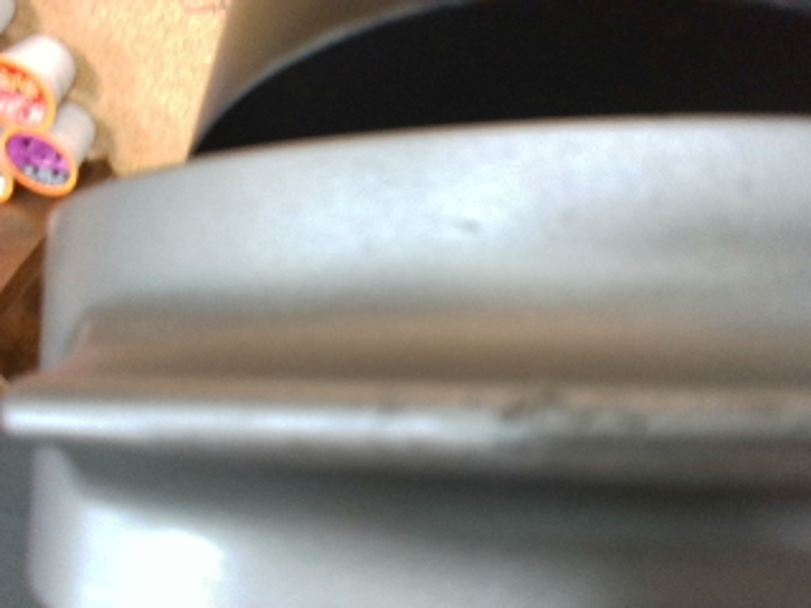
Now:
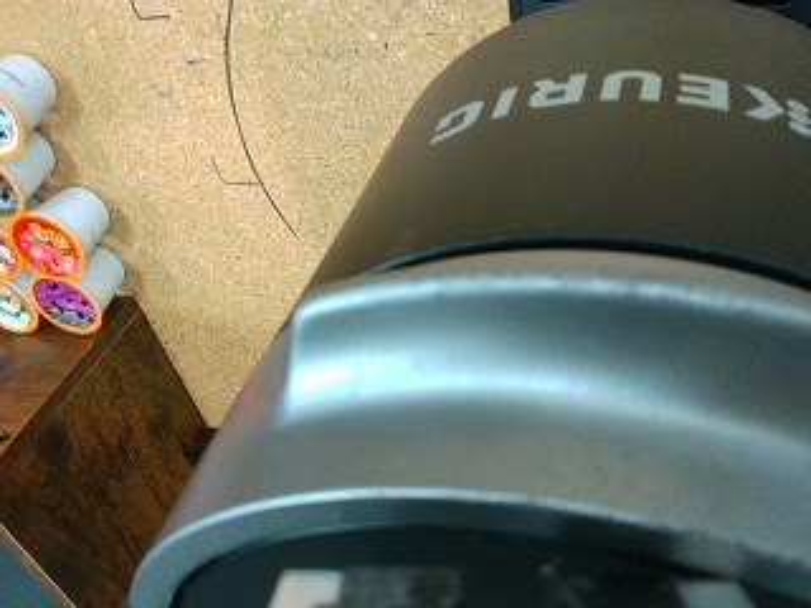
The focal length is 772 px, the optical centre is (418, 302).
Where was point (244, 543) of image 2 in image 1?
out of view
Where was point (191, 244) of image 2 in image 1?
[159, 88]
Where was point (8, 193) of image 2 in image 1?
out of view
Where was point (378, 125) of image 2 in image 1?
out of view
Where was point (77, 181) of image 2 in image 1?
[39, 27]
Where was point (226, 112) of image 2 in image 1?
out of view
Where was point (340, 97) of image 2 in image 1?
out of view
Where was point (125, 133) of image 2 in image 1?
out of view
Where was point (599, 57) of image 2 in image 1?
out of view
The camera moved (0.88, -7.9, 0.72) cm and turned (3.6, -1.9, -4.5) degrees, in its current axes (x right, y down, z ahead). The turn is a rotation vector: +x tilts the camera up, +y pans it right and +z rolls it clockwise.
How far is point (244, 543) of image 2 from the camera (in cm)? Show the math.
Match in image 1: out of view, so can't triangulate
Depth by eye ≈ 8.0 cm
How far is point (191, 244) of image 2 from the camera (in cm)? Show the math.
Match in image 1: (159, 88)
Lens distortion: small
Without the rotation = (159, 88) rotated by (-3.6, 1.9, 4.5) degrees = (206, 123)
Parallax in y = 123 − 244 = -121 px
Pixels from centre = 123 − 302 = -179 px
Depth = (focal length × move down − pixels from centre × move ahead) / parallax = (772 × (-7.9) − (-179) × 0.72) / (-121) = (-6098.8 − (-128.88)) / (-121) = -5969.92 / (-121) = 49.3 cm
